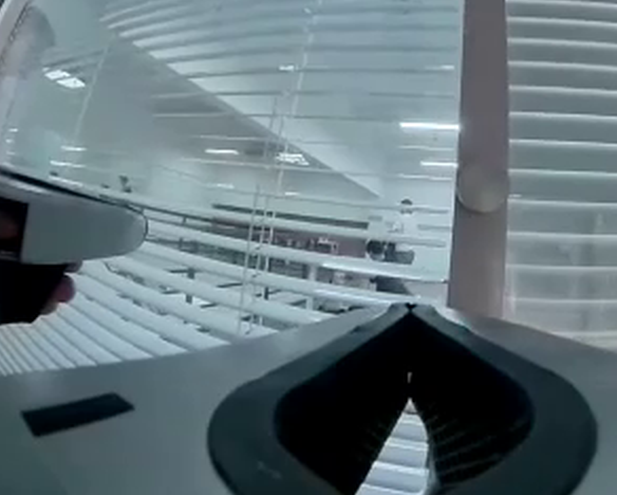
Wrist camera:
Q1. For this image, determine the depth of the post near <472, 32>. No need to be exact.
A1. I'd say 0.16 m.

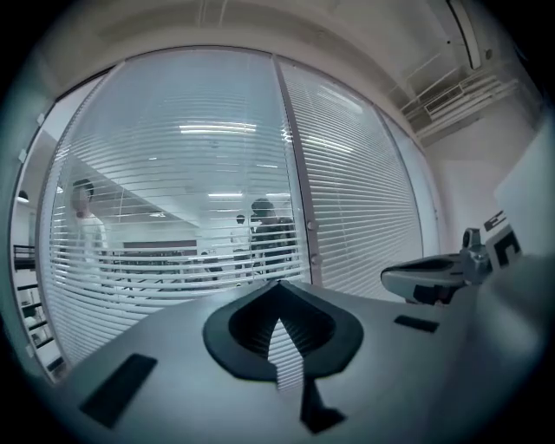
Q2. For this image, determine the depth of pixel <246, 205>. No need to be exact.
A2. I'd say 0.33 m.

